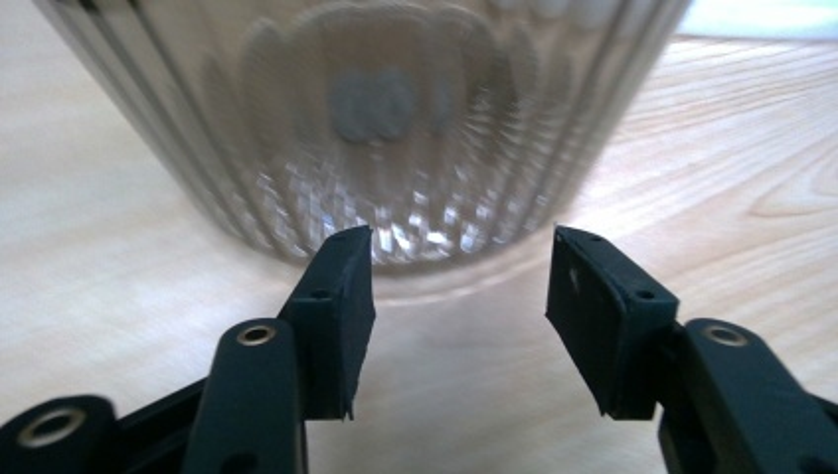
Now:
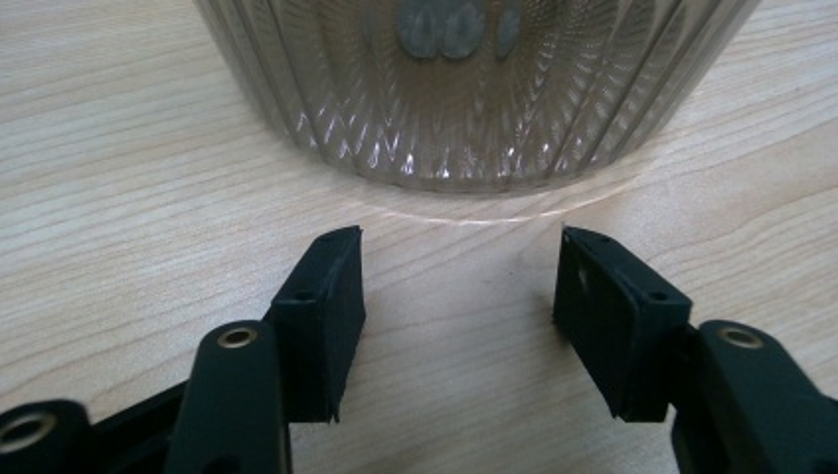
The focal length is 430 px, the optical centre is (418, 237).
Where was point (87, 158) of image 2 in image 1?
[22, 245]
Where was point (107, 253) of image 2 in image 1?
[36, 345]
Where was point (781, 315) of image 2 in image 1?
hidden
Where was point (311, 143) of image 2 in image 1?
[240, 229]
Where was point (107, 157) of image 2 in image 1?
[43, 243]
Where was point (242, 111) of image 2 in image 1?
[179, 193]
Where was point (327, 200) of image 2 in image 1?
[255, 284]
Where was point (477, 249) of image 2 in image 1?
[393, 331]
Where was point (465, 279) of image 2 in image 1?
[380, 361]
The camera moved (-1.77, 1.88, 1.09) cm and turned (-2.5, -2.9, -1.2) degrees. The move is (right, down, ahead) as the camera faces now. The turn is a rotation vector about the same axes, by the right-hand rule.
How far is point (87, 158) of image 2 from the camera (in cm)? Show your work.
Same point in image 1: (22, 245)
Lens distortion: small
Corrected for the turn = (22, 245) rotated by (2.5, 2.9, 1.2) degrees = (60, 219)
Shift in y = 219 - 158 = 61 px
Pixels from centre = 219 - 237 = -18 px
Depth = (focal length · move down - pixels from centre · move ahead) / shift = (430 · 1.88 - (-18) · 1.09) / 61 = (808.4 - (-19.62)) / 61 = 828.02 / 61 = 13.6 cm
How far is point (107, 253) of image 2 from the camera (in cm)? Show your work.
Same point in image 1: (36, 345)
Lens distortion: small
Corrected for the turn = (36, 345) rotated by (2.5, 2.9, 1.2) degrees = (75, 314)
Shift in y = 314 - 253 = 61 px
Pixels from centre = 314 - 237 = 77 px
Depth = (focal length · move down - pixels from centre · move ahead) / shift = (430 · 1.88 - 77 · 1.09) / 61 = (808.4 - 83.93) / 61 = 724.47 / 61 = 11.9 cm
